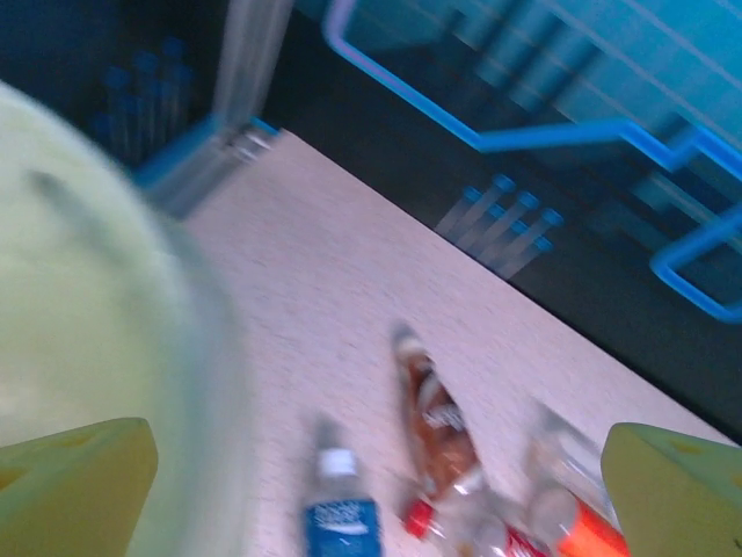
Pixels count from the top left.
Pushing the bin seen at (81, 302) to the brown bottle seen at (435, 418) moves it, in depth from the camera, farther
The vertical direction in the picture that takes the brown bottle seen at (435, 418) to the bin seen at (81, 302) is up.
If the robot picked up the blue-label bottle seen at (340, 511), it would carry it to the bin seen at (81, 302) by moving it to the left in the frame.
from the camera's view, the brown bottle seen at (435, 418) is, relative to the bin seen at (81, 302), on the right.
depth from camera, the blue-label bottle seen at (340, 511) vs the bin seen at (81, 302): farther
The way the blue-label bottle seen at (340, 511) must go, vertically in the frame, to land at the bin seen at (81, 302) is up.
